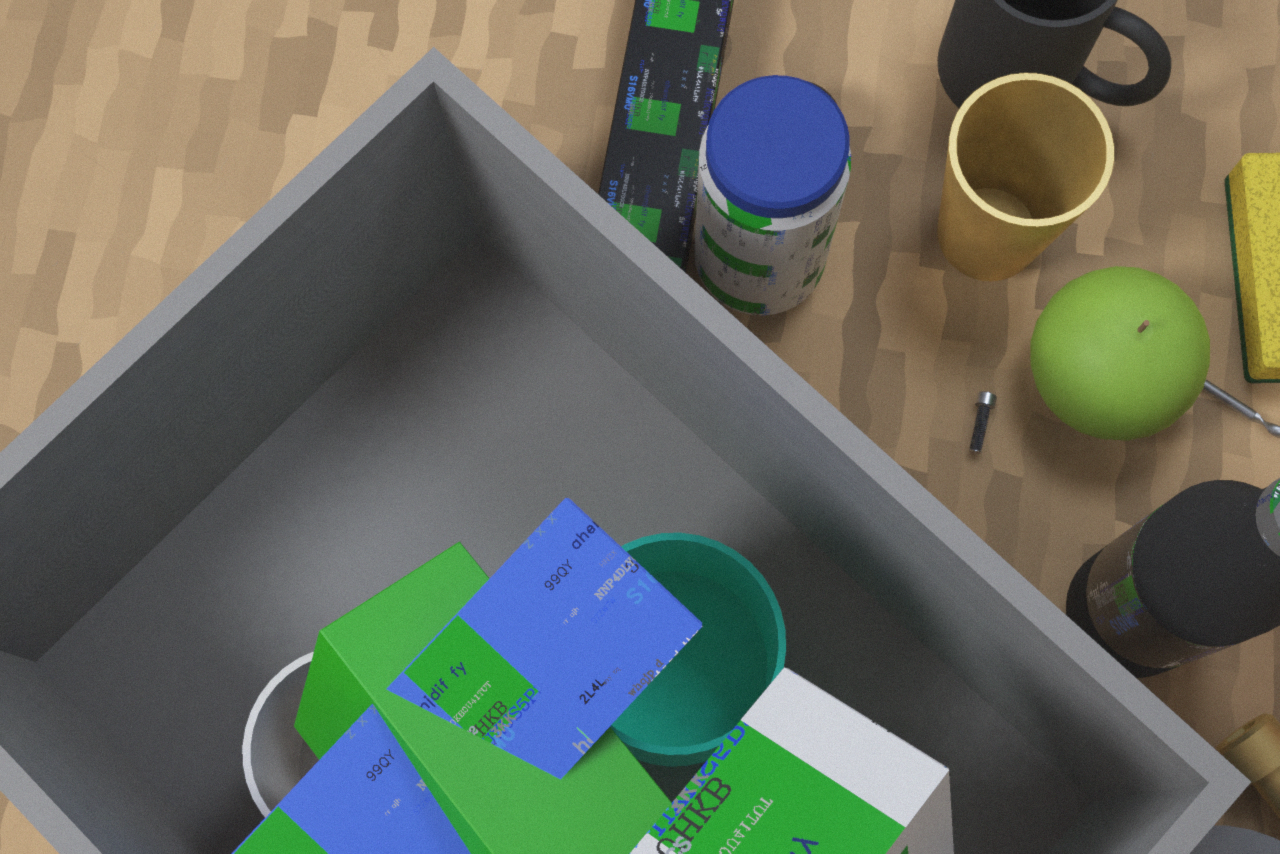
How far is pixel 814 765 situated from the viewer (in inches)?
22.04

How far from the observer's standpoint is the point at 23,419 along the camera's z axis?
0.81 metres

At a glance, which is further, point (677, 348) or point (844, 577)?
point (844, 577)

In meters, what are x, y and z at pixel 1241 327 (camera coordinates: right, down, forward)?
(0.279, -0.046, 0.814)

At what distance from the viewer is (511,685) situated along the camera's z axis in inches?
22.88

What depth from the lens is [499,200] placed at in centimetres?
74.1

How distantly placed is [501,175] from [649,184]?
114 millimetres

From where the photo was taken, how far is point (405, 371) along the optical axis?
815 millimetres

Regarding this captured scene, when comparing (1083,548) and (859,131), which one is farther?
(859,131)

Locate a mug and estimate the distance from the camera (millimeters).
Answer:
(1044, 46), 760 millimeters

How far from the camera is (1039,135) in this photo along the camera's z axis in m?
0.78

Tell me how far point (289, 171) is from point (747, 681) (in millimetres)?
327

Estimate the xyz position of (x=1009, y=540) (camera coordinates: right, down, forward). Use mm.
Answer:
(168, 51, 795)

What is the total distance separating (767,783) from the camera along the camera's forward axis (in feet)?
1.83

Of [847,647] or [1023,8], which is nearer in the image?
[847,647]

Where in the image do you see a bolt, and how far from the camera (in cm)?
[982, 419], 80.2 cm

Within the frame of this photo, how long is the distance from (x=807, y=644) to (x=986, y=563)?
175 millimetres

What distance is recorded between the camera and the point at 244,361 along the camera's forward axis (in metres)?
0.72

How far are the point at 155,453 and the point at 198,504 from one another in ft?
0.28
